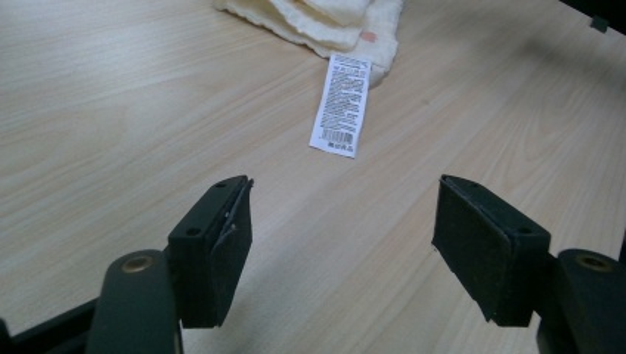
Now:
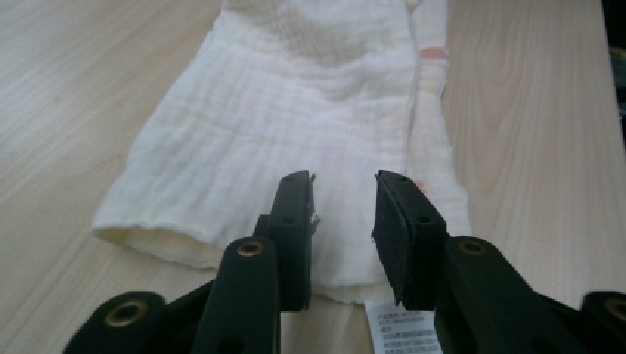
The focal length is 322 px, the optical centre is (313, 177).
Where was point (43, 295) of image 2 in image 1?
[260, 95]
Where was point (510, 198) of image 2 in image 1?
[545, 170]
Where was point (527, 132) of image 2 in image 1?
[570, 145]
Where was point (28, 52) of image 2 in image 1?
out of view
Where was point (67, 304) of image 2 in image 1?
[272, 104]
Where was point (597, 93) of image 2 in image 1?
out of view
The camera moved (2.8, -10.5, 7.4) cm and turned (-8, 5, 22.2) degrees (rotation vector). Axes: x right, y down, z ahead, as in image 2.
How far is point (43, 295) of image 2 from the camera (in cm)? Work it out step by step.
Same point in image 1: (260, 95)
Lens distortion: small
Without the rotation = (260, 95) rotated by (8, -5, -22.2) degrees = (190, 78)
Disparity in y = 78 - 295 = -217 px
Pixels from centre = 78 - 177 = -99 px
Depth = (focal length * move down - pixels from centre * move ahead) / disparity = (322 * (-10.5) - (-99) * 7.4) / (-217) = (-3381 - (-732.6)) / (-217) = -2648.4 / (-217) = 12.2 cm
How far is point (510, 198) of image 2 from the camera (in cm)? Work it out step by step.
Same point in image 1: (545, 170)
Lens distortion: small
Without the rotation = (545, 170) rotated by (8, -5, -22.2) degrees = (484, 47)
Disparity in y = 47 - 198 = -151 px
Pixels from centre = 47 - 177 = -130 px
Depth = (focal length * move down - pixels from centre * move ahead) / disparity = (322 * (-10.5) - (-130) * 7.4) / (-151) = (-3381 - (-962)) / (-151) = -2419 / (-151) = 16.0 cm
